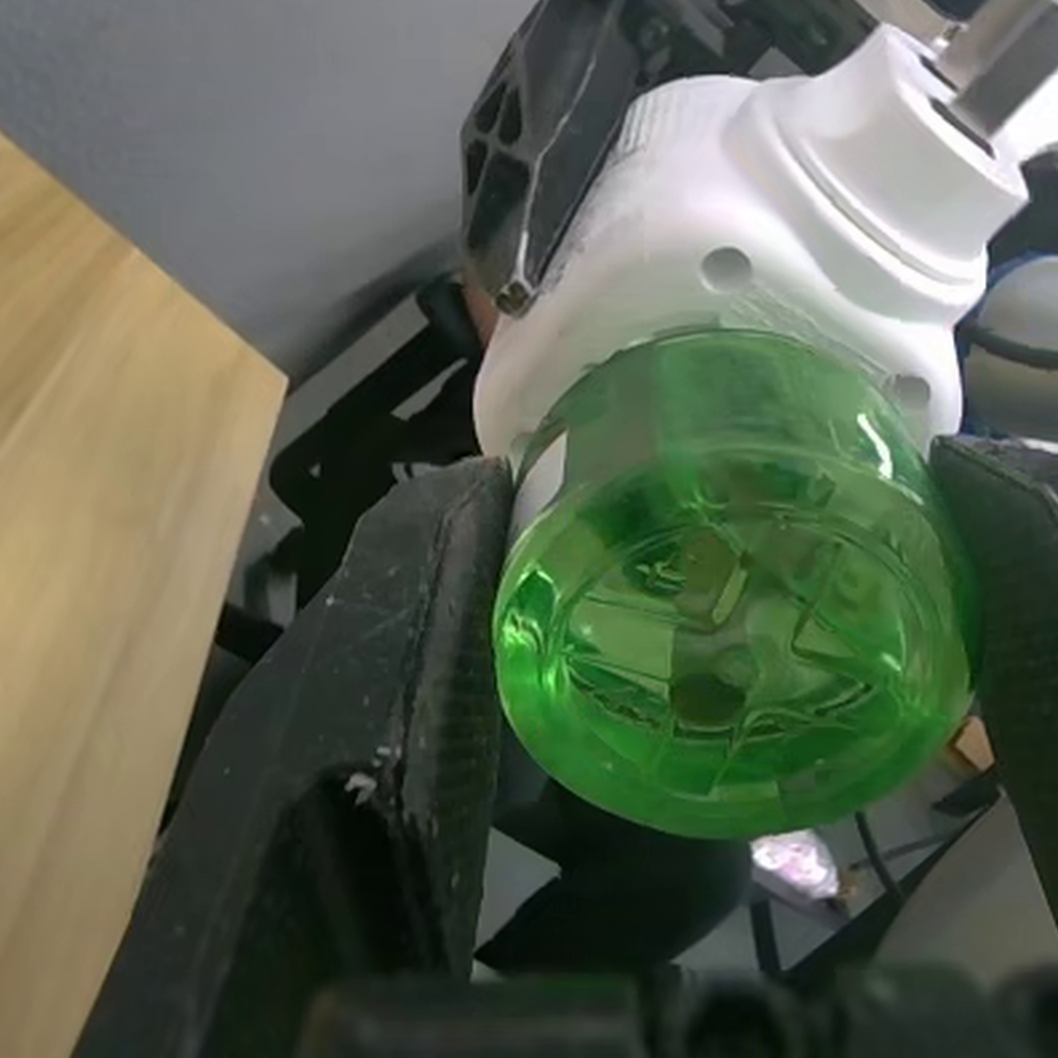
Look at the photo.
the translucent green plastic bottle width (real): 4 centimetres
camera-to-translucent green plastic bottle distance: 9 centimetres
